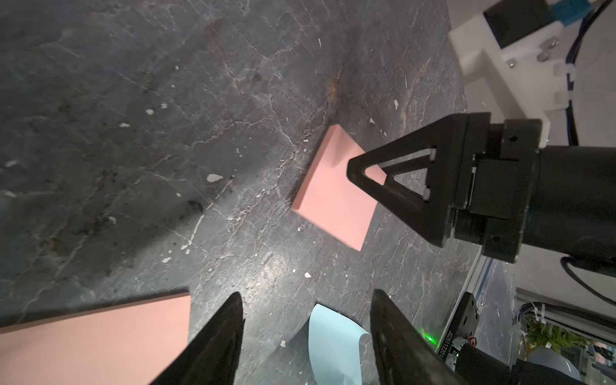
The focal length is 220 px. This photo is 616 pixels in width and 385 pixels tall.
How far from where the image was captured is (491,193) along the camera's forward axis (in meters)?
0.099

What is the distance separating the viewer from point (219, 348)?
0.068 meters

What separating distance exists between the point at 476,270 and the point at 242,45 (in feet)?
1.611

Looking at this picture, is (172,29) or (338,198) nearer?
(172,29)

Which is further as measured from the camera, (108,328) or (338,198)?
(338,198)

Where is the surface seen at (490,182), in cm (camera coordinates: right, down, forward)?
(8.5, -0.1, 10.0)

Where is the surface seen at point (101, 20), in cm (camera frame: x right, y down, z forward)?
(-9.8, -7.3, 10.2)

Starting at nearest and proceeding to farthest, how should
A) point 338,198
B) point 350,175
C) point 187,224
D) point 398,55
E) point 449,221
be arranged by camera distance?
point 449,221 < point 187,224 < point 350,175 < point 338,198 < point 398,55

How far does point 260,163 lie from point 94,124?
85 mm

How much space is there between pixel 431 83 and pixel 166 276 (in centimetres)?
33.9

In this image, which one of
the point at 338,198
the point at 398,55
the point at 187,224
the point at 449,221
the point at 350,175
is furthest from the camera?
the point at 398,55

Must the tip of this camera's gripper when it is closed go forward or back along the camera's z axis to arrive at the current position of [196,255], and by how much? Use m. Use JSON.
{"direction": "forward", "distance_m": 0.034}

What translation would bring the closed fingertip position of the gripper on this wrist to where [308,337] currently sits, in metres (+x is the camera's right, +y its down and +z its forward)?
(0.001, 0.068, 0.084)

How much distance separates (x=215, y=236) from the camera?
13.5cm

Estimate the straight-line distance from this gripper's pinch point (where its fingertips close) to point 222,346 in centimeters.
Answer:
3.8

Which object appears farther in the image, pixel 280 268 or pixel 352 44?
pixel 352 44

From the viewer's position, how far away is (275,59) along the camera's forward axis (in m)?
0.155

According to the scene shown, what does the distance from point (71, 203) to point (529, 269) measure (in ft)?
2.543

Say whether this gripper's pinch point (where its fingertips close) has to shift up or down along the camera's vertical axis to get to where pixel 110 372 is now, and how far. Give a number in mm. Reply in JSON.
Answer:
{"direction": "down", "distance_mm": 37}

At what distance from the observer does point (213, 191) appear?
134mm

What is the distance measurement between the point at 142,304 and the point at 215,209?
0.189 ft

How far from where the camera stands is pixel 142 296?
0.115 m

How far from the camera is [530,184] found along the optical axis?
9.2 centimetres

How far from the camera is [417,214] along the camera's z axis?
11.4cm

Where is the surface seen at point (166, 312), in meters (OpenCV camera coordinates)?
(-0.078, 0.066, 0.119)

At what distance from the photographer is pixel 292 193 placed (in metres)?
0.166

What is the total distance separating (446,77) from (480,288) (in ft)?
1.183
